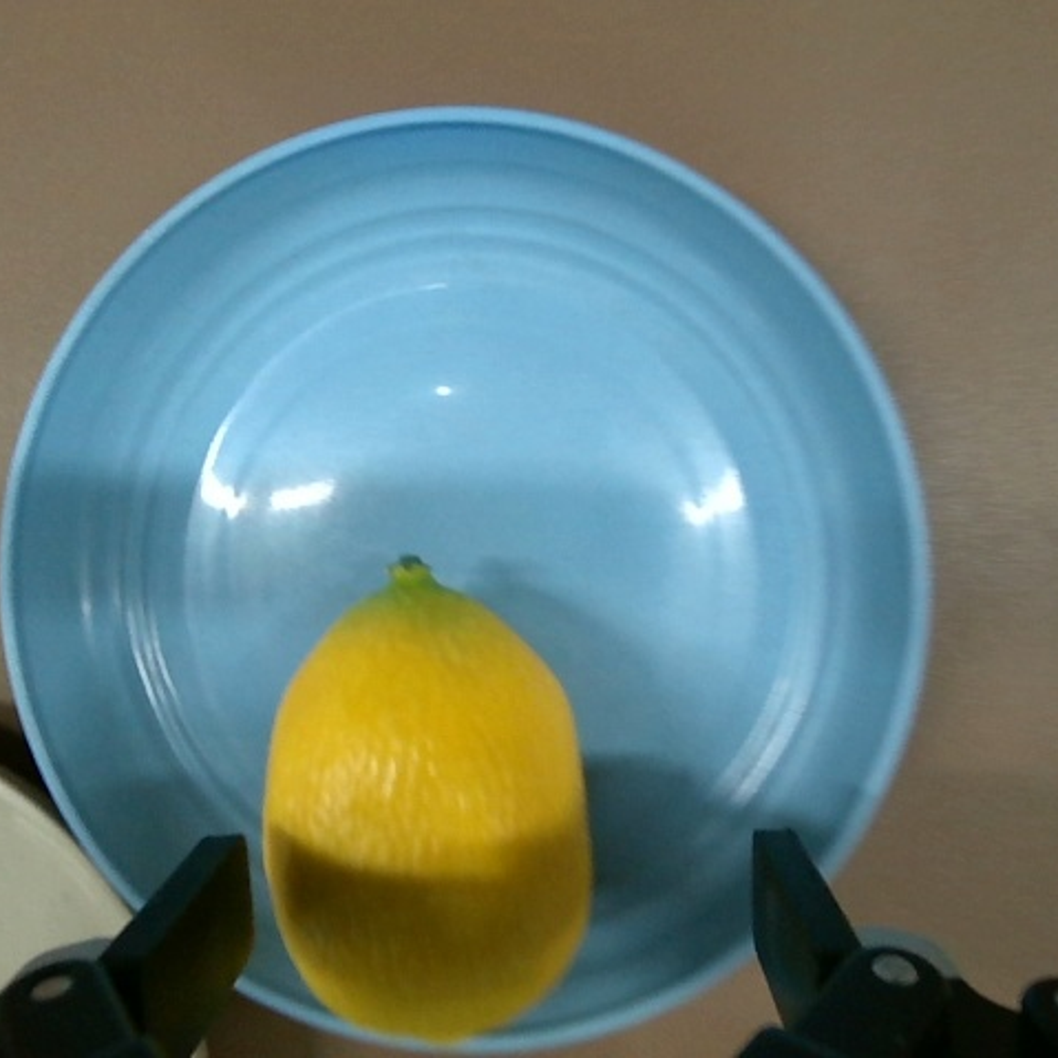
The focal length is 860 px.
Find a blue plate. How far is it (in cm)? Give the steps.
Location: (489, 341)
Edges: (3, 578), (928, 578)
Apparent size = 928 - 3 = 925 px
Actual size ≈ 19.7 cm
Depth = focal length · actual size / apparent size = 860 · 19.7 / 925 = 18.3 cm
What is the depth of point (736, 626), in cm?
19.2
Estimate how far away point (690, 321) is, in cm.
18.9
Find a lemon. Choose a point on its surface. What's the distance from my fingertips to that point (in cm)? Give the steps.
Where the fingertips would meet: at (502, 842), depth ≈ 16.4 cm
Lemon: at (429, 860), depth ≈ 14.3 cm
Ahead = object depth - fingertip depth = 14.3 - 16.4 = -2.1 cm
Right of the fingertips ≈ -1.1 cm
Down from the fingertips ≈ -0.4 cm
Total distance = √(ahead² + right² + down²) = √((-2.1)² + (-1.1)² + (-0.4)²) = 2.4 cm
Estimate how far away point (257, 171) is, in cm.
18.3
